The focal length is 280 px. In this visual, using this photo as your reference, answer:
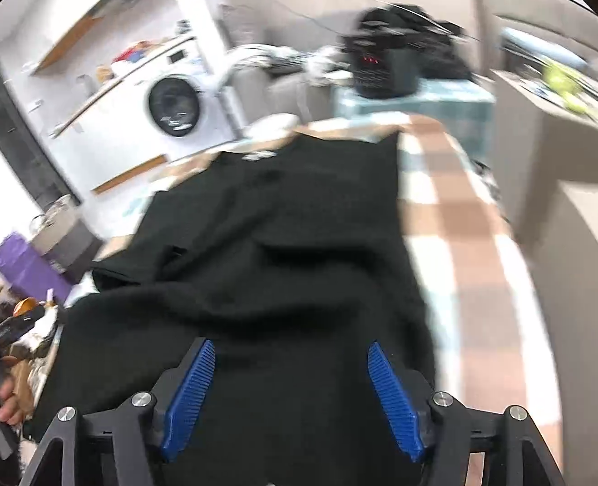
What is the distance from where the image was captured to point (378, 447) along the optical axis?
156mm

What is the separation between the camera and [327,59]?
4.411ft

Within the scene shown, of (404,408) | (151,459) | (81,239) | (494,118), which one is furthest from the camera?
(81,239)

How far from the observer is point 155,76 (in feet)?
5.644

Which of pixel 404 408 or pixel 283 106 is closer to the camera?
pixel 404 408

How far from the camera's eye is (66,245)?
4.389ft

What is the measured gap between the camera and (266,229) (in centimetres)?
35.7

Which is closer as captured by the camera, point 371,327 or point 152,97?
point 371,327

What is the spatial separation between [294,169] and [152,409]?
1.324 ft

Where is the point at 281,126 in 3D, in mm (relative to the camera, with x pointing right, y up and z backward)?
(-91, 647, -1461)

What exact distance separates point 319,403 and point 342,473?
0.063 meters

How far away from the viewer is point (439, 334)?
0.684 feet

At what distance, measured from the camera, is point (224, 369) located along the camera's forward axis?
24.3 centimetres

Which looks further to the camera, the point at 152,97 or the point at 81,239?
the point at 152,97

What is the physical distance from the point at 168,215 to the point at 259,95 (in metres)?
1.488

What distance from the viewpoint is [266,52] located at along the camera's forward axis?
155.6 cm

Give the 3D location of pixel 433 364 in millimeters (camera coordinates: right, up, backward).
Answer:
(108, -93, -189)

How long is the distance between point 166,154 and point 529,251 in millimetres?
2619

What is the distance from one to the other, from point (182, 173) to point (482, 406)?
0.719m

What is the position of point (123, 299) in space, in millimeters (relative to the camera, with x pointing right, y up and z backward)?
(-221, -66, -297)

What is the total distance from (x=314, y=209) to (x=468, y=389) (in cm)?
26.7

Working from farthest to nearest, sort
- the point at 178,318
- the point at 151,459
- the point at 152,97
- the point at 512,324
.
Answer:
the point at 152,97, the point at 178,318, the point at 512,324, the point at 151,459

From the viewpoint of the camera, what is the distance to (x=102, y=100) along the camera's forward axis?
1832 mm
